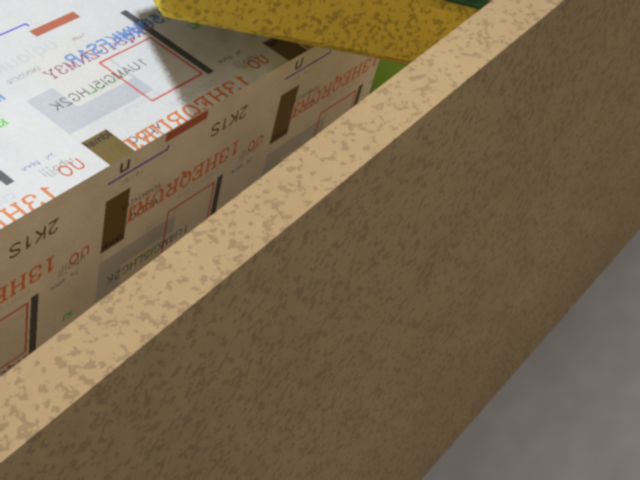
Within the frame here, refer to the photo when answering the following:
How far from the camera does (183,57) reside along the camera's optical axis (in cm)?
28.2

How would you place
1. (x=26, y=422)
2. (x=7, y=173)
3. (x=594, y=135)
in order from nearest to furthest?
(x=26, y=422)
(x=7, y=173)
(x=594, y=135)

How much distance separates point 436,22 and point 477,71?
0.08 meters

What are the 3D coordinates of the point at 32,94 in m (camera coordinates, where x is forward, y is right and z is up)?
(0.260, -0.067, 0.034)

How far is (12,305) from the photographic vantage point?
0.25m

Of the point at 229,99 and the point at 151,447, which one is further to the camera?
the point at 229,99

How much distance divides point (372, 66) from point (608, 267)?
0.13 m

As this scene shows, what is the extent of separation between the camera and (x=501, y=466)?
348 millimetres

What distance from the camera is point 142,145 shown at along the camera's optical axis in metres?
0.26

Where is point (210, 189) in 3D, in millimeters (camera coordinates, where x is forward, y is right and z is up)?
(297, -29, 13)

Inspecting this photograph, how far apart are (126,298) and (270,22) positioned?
0.12 metres

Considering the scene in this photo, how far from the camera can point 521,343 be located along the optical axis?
0.36m

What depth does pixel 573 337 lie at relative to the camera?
387 millimetres

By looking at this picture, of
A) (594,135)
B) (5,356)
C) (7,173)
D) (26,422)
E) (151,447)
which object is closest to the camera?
(26,422)

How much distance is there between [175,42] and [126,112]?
3.2 centimetres

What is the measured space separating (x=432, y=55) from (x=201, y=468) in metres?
0.09

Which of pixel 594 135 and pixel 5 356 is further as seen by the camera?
pixel 594 135

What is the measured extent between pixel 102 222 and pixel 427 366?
0.09m

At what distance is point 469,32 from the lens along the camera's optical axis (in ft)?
0.70

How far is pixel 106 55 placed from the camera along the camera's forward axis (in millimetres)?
276

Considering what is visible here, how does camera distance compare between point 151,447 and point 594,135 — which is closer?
point 151,447

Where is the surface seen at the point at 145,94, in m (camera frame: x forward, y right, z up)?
(0.269, -0.042, 0.035)

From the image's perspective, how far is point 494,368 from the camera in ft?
1.14
